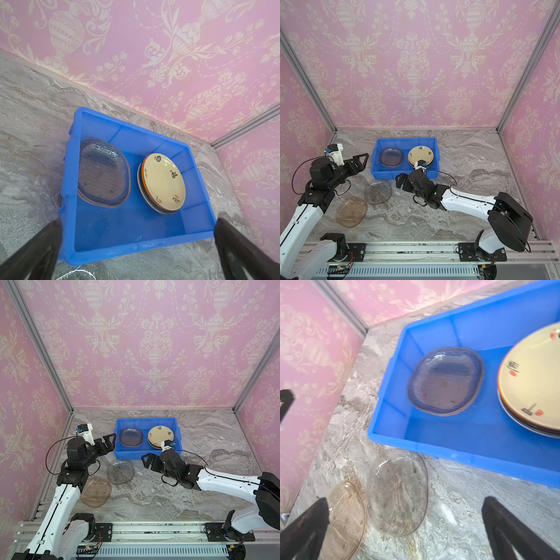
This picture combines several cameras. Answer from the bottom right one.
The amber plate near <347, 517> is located 337 millimeters from the end effector's fingertips.
